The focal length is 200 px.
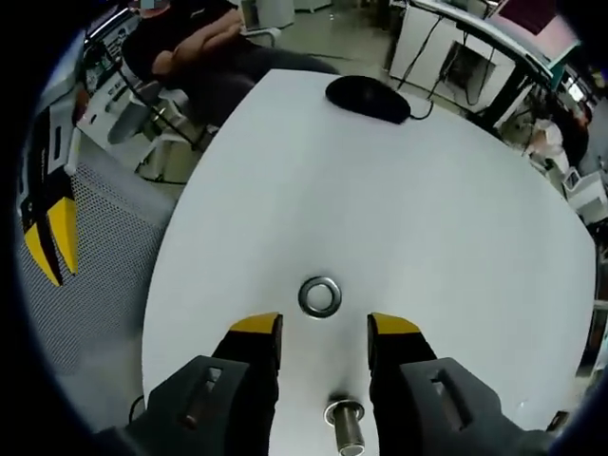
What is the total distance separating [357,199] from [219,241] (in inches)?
5.67

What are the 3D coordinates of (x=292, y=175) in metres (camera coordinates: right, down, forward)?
(-0.027, -0.053, 0.204)

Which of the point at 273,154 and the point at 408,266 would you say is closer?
the point at 408,266

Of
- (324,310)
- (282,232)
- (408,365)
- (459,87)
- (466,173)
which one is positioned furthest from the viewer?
(459,87)

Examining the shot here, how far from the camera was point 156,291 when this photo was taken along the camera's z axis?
0.17 m

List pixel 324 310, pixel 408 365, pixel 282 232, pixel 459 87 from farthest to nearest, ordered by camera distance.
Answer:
pixel 459 87
pixel 282 232
pixel 324 310
pixel 408 365

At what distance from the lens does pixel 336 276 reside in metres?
0.17

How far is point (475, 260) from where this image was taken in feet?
0.57

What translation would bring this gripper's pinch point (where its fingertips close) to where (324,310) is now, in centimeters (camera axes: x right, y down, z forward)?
(-0.6, 1.8, 3.8)

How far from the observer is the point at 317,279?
172mm

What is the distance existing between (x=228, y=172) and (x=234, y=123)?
0.08 meters

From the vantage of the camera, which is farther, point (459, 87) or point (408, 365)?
point (459, 87)

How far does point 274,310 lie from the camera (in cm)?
16.5

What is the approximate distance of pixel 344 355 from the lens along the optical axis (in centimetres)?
15.2

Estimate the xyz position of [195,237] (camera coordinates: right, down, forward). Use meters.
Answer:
(-0.131, 0.012, 0.186)

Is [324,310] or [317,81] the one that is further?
[317,81]

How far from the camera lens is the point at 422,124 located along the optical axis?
228 millimetres

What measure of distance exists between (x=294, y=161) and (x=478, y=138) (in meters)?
0.30

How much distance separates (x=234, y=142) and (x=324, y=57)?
7.171 feet

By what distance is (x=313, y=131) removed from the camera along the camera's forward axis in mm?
221

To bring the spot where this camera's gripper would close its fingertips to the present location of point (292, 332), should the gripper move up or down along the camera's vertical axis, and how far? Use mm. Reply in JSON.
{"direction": "down", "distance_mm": 39}

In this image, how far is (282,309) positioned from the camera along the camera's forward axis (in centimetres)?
16.6

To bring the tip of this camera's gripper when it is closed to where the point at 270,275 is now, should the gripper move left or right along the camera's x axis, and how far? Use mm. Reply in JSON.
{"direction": "left", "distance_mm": 54}

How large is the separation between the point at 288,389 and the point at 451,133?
0.38m

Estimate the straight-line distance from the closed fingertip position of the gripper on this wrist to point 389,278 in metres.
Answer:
0.07

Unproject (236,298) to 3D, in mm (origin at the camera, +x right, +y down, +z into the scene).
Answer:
(-76, 67, 168)

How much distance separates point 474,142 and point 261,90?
13.50 inches
